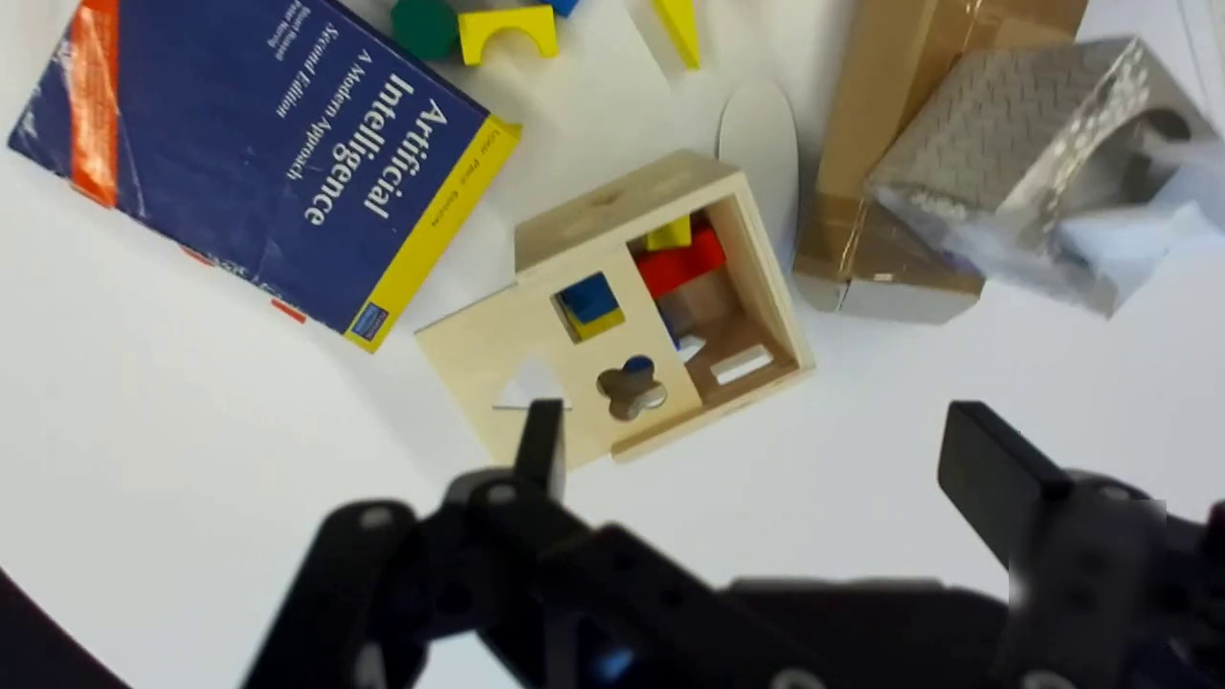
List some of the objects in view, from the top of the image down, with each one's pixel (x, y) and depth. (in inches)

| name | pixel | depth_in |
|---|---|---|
| white oval object | [758, 135] | 20.4 |
| tissue box | [1013, 144] | 15.4 |
| tissue box | [290, 146] | 17.4 |
| brown cardboard box | [855, 256] | 19.8 |
| red toy block | [662, 272] | 19.8 |
| blue toy block | [591, 299] | 16.8 |
| wooden shape sorter box | [729, 338] | 20.1 |

